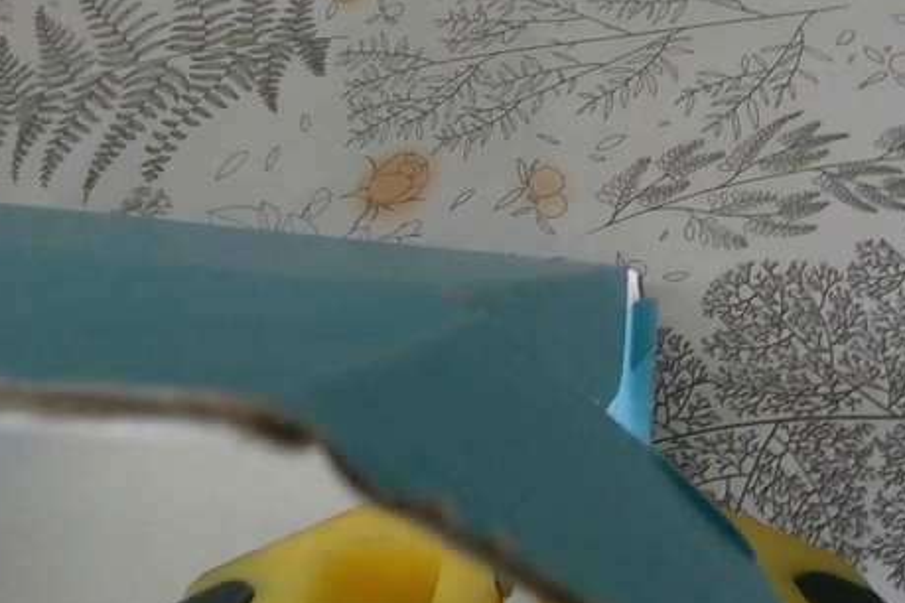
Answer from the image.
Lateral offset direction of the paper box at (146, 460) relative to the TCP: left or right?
Left
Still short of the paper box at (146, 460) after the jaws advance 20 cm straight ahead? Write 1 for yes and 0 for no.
0
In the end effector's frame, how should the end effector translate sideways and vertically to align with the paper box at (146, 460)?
10.0 cm left; 8.1 cm down
